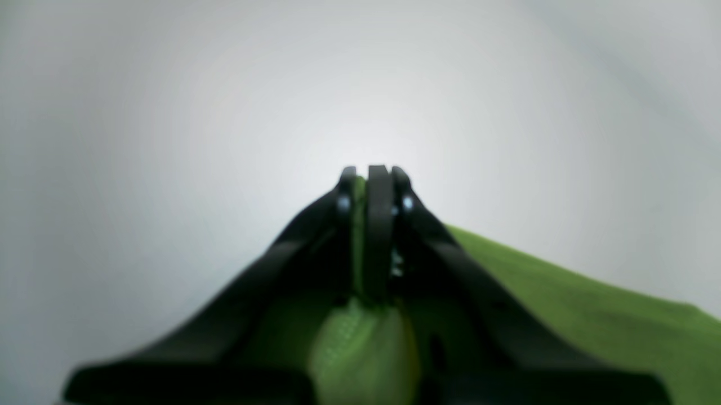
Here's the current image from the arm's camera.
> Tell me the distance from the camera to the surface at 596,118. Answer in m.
Looks like 0.185 metres.
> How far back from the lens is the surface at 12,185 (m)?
It's 0.156 metres away.
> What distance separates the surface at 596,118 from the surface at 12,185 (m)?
Around 0.329 metres, point to point.
